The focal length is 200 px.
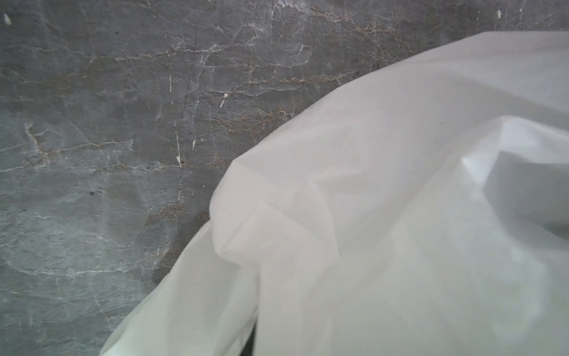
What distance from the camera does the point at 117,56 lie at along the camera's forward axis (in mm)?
110

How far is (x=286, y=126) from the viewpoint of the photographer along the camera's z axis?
127 mm

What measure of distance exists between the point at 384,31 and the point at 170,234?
0.19 metres

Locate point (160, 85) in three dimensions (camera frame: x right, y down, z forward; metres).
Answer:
(-0.072, -0.046, 0.116)

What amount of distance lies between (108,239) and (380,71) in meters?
0.20

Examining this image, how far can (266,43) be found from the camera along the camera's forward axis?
0.406ft

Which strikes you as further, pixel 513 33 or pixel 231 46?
pixel 513 33

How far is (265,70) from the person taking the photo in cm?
12.5

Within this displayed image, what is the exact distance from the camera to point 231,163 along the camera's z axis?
127 mm

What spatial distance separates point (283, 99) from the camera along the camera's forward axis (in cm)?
12.9

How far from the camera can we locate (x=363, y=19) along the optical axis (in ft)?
0.44

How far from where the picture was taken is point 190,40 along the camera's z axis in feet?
0.38

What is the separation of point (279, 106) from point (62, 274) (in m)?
0.16

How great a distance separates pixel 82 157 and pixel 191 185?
5.9 centimetres

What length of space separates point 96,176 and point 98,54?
63 mm

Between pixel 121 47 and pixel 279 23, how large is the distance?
0.09 metres

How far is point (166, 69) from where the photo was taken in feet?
0.38

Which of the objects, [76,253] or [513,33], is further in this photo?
[513,33]

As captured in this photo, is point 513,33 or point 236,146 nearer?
point 236,146

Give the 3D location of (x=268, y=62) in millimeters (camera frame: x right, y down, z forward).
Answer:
(-9, -64, 125)

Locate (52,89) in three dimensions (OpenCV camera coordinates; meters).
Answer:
(-0.124, -0.041, 0.107)
